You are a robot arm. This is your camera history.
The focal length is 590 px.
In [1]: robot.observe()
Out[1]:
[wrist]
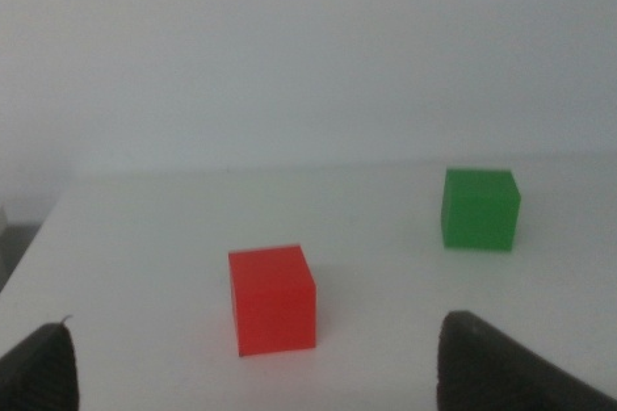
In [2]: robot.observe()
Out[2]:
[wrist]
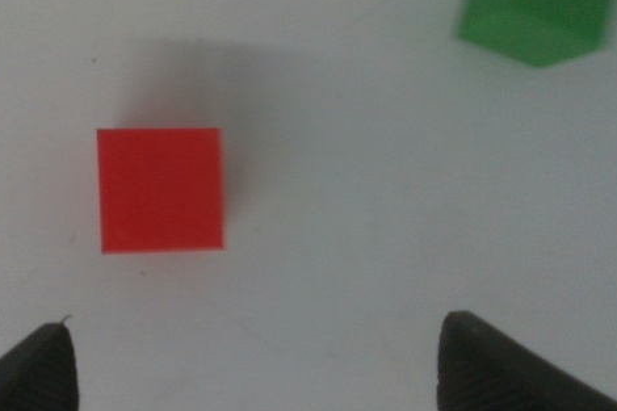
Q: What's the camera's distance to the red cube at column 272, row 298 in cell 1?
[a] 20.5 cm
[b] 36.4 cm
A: b
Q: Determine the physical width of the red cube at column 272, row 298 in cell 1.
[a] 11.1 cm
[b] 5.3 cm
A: b
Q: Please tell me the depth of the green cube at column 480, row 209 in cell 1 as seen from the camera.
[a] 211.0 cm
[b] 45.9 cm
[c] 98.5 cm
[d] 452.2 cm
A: b
